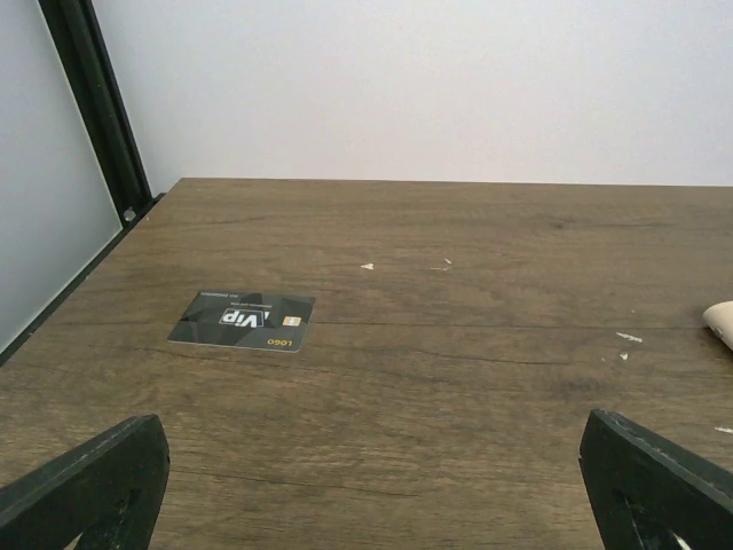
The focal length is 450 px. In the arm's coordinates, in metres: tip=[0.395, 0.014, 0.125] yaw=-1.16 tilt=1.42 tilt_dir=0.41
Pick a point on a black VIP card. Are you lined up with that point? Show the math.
Black VIP card: pixel (243, 320)
Going straight down, the gripper lands: below the image
Error right in the image: about -0.085 m
Error up in the image: about 0.173 m
Image right, in the arm's axes = (cos(yaw), sin(yaw)) = (cos(-1.16), sin(-1.16)) = (0.399, -0.917)
Image up, in the arm's axes = (-sin(yaw), cos(yaw)) = (0.917, 0.399)
Move = error right * image right + error up * image up = -0.085 * (0.399, -0.917) + 0.173 * (0.917, 0.399) = (0.125, 0.147) m
Target = tip + move = (0.395, 0.014) + (0.125, 0.147) = (0.520, 0.161) m
Length of the move = sqrt(0.125^2 + 0.147^2) = 0.193 m
Lined up (within 0.02 m)? 0.193 >= 0.02, so no
